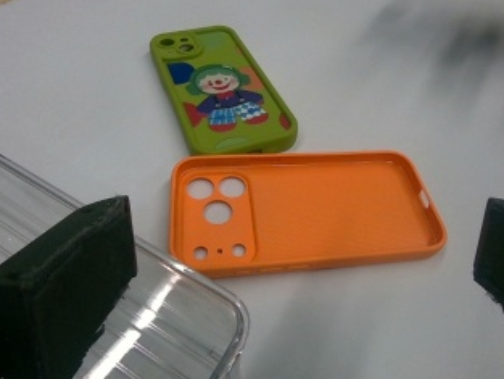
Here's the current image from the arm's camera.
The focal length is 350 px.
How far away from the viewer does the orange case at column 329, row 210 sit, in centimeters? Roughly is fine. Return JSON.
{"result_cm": 21}
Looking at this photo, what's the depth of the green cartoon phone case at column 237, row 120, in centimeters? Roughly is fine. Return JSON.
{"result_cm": 24}
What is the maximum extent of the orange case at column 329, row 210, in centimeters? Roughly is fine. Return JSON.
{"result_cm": 16}
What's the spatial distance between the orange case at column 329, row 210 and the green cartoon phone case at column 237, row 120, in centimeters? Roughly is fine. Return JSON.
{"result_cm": 9}
